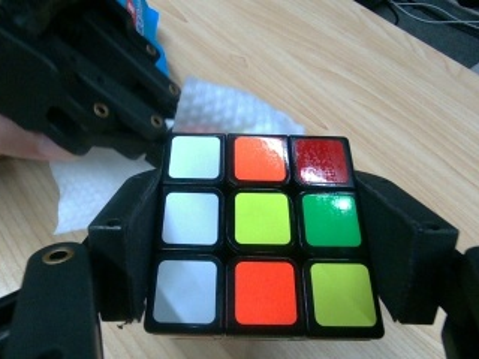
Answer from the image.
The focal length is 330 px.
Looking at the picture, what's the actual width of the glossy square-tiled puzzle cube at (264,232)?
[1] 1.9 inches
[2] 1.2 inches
1
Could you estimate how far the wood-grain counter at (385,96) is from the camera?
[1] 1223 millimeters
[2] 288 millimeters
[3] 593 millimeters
2
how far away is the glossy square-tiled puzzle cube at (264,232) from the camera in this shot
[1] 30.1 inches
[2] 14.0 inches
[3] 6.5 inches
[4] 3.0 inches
4
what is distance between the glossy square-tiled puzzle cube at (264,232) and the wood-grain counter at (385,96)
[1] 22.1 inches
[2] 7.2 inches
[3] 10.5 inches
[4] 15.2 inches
3
